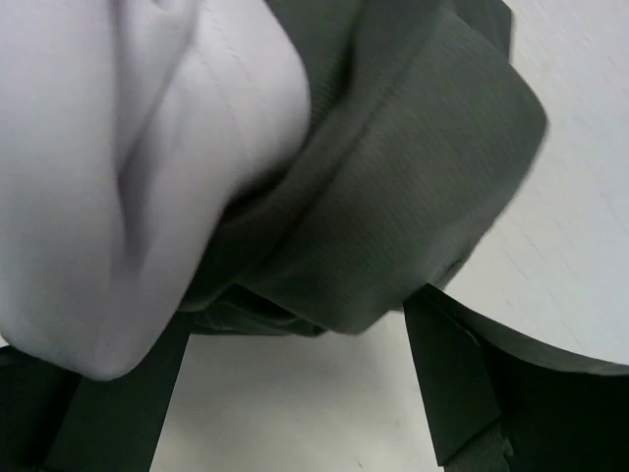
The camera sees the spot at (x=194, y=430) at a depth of 0.200 meters.
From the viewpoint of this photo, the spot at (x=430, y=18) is 0.080 meters away.
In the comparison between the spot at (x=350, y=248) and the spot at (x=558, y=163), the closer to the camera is the spot at (x=350, y=248).
